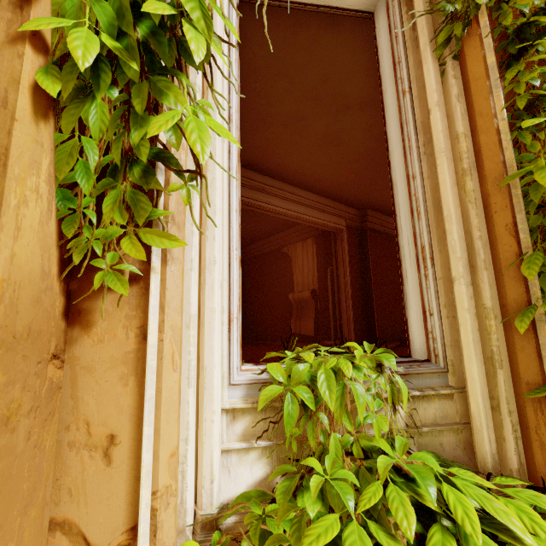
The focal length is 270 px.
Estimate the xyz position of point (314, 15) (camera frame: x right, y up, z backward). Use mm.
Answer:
(418, 2597, -2756)

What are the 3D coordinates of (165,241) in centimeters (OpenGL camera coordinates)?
(-39, 11, -100)

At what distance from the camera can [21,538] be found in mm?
790

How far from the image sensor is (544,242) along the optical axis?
1.33 metres

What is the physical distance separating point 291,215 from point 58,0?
535 cm

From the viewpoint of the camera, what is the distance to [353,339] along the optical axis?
6.82m

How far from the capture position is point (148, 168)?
979 mm

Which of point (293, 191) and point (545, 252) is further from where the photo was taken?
point (293, 191)

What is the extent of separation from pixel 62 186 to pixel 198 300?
65 centimetres

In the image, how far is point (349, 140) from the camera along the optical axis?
4707mm

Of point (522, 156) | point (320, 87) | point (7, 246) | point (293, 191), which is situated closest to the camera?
point (7, 246)

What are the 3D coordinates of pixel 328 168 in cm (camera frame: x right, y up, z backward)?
(114, 213, -557)

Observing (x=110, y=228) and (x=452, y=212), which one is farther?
(x=452, y=212)

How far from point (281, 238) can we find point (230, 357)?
8.31 m

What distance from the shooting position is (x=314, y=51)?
3125mm

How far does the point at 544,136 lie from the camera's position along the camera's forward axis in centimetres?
136

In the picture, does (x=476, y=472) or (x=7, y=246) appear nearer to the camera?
(x=7, y=246)

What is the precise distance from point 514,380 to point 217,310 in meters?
1.45

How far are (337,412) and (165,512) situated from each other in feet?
2.49

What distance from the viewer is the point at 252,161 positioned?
17.3 feet

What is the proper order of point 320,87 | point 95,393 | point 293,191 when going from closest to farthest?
point 95,393, point 320,87, point 293,191

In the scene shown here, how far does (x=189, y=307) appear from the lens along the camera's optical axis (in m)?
1.18

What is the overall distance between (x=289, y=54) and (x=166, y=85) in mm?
2894
